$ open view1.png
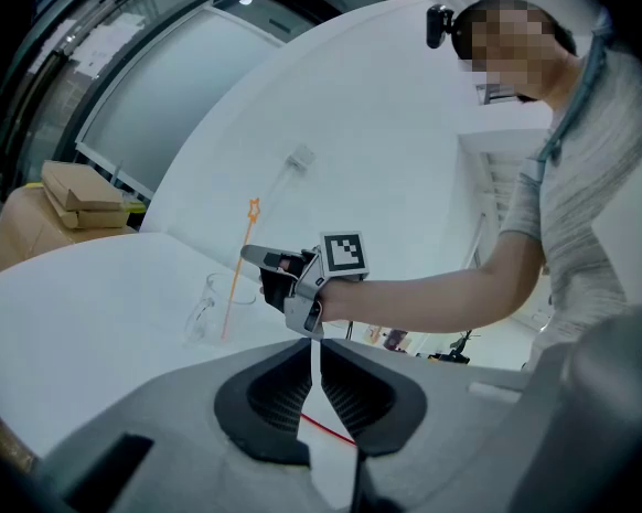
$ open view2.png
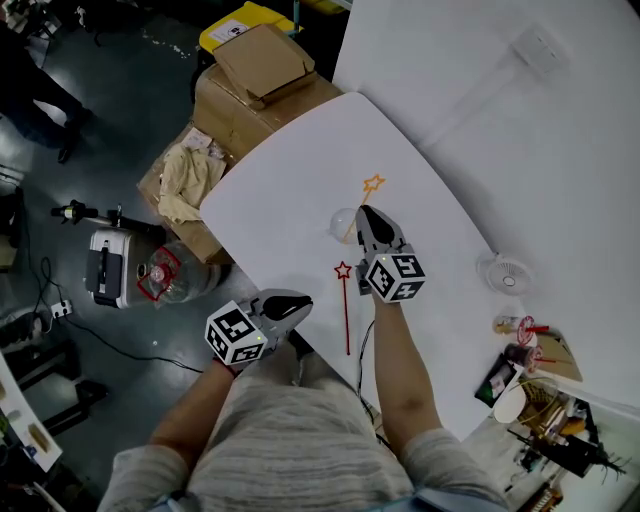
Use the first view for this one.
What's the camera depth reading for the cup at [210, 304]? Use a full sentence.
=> The photo places the cup at [210, 304] at a depth of 19.3 centimeters.
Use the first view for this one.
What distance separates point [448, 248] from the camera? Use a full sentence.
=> Relative to the camera, point [448, 248] sits at a depth of 126.1 centimeters.
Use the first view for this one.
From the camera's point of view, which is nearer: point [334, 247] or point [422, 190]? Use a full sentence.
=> Of point [334, 247] and point [422, 190], the camera is closer to point [334, 247].
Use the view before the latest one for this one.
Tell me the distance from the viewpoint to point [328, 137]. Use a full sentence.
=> Point [328, 137] is at a depth of 60.8 centimeters.
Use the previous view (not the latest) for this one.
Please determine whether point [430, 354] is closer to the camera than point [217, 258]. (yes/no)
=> No.
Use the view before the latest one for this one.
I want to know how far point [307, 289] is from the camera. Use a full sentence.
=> Looking through the camera, point [307, 289] is about 21.0 centimeters away.
